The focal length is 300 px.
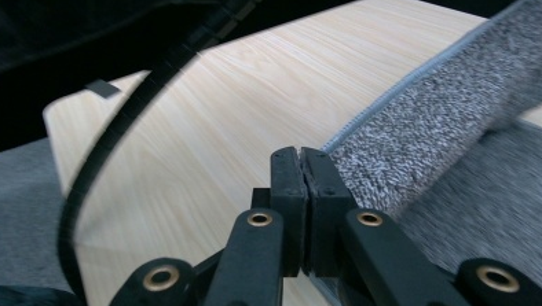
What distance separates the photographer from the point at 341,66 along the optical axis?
0.372 meters

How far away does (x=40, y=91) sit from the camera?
1.039 m

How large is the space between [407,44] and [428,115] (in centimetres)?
29.6

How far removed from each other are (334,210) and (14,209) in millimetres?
1409

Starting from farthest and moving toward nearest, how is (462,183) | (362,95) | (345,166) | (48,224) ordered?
1. (48,224)
2. (362,95)
3. (462,183)
4. (345,166)

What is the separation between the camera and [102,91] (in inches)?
14.49

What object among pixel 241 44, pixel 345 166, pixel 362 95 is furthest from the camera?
pixel 241 44

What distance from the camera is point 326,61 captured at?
15.19 inches

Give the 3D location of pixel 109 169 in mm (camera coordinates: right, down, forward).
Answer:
(-145, 15, 267)

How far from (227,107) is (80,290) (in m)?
0.204

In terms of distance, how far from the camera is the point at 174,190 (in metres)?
0.244

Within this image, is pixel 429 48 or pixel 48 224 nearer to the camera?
pixel 429 48

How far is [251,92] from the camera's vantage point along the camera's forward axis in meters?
0.341

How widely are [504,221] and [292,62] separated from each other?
0.280m

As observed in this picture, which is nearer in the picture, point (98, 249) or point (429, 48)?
point (98, 249)

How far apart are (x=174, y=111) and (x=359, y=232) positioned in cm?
29.3

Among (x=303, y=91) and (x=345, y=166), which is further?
(x=303, y=91)

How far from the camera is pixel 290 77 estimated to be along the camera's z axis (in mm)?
361

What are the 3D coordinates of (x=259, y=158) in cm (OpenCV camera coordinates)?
(-1.0, 0.5, 26.4)

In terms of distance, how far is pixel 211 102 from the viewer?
332 millimetres

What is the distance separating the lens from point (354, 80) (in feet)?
1.139

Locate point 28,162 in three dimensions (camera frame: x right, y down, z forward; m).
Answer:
(-1.036, 0.041, 1.269)

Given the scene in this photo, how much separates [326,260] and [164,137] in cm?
24.8
